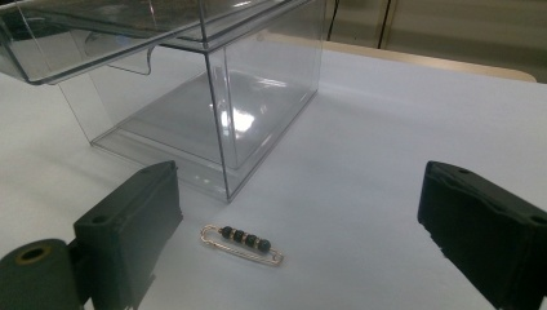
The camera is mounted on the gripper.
What's the beaded pin at <232, 234>'s width in mm?
Answer:
Approximately 14mm.
real length of the beaded pin at <232, 234> in mm?
Answer:
Approximately 56mm.
